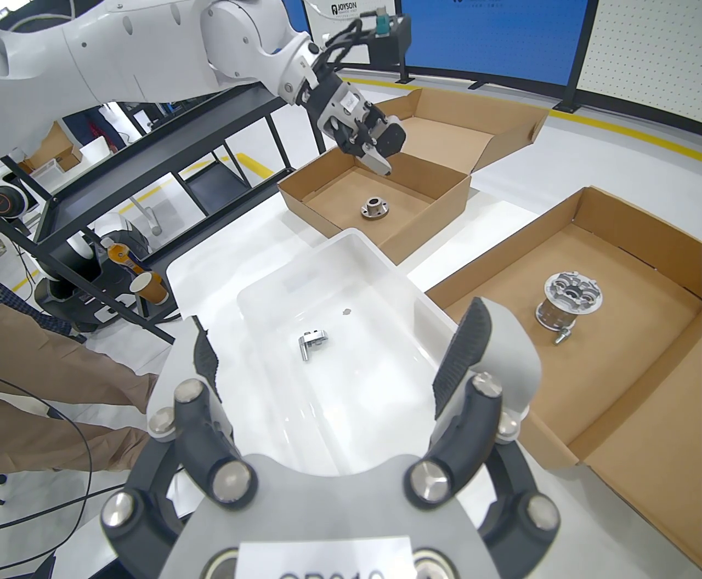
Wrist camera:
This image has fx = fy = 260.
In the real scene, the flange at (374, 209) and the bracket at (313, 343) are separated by 0.279m, point to point.
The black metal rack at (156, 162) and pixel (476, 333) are 0.922m apart.
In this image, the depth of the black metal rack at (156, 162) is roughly 0.714m.
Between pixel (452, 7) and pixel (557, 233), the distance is 2.086m.
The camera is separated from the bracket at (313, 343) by 0.386m.
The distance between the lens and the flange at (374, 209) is 0.505m.
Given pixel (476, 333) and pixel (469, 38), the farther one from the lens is pixel (469, 38).
